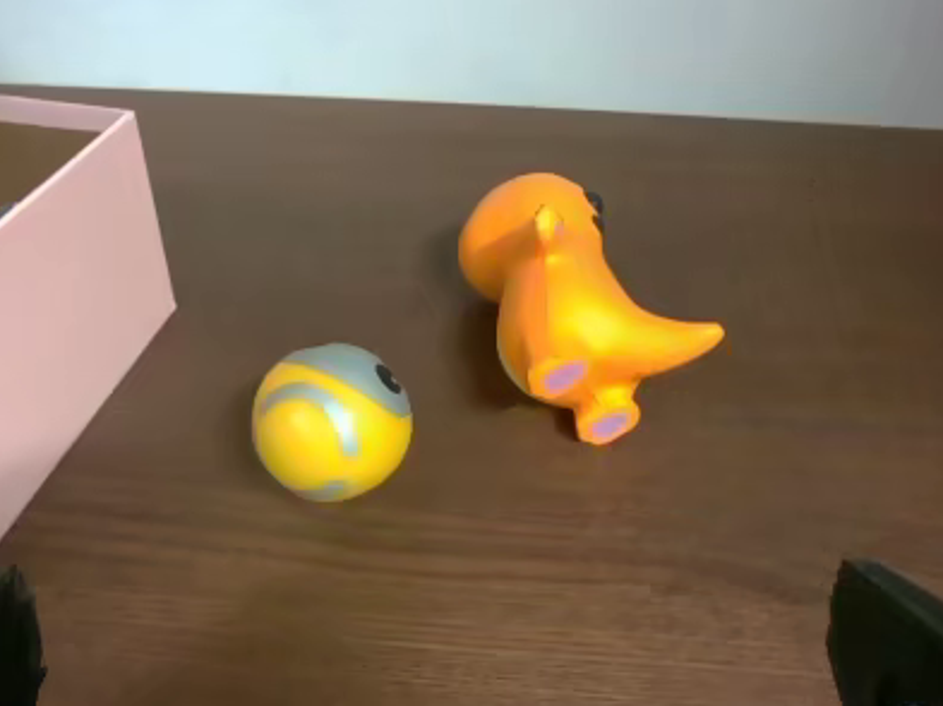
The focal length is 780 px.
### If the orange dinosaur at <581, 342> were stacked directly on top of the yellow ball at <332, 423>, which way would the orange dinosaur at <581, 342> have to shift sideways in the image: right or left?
left

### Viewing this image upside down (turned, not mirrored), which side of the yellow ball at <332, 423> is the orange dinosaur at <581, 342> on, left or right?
left

